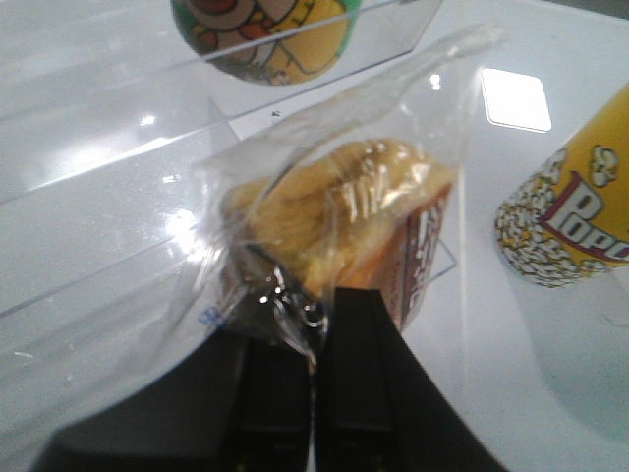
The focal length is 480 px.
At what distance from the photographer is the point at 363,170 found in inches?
5.83

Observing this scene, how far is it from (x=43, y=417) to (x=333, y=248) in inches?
9.29

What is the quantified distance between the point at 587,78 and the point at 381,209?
0.50 metres

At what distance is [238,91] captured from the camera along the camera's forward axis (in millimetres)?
412

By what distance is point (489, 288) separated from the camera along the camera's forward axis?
38.1 cm

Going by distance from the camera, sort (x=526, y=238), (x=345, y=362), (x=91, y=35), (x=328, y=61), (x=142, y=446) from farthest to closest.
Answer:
(x=91, y=35) → (x=526, y=238) → (x=328, y=61) → (x=345, y=362) → (x=142, y=446)

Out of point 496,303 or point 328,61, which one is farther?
point 496,303

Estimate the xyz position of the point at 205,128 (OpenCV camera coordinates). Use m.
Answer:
(-0.088, -0.069, 0.386)

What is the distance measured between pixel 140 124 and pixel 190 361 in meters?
0.33

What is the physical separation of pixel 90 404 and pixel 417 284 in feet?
0.69

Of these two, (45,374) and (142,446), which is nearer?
(142,446)

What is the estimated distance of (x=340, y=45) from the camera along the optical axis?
0.538 ft

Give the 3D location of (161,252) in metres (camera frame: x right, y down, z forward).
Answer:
(-0.105, 0.026, 0.330)

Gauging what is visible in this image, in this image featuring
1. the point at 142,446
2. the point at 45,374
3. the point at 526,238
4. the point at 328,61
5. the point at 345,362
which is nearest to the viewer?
the point at 142,446

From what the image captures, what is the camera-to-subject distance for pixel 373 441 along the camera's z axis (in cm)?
7.0

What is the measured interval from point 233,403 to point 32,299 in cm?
27.7

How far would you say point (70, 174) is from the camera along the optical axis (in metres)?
0.34

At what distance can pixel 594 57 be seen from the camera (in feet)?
1.80

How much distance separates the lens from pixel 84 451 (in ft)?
0.20

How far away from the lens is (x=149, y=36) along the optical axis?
16.48 inches

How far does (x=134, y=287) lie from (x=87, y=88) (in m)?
0.17

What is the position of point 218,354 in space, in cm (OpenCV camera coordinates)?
(-1.7, 2.5, 8.6)
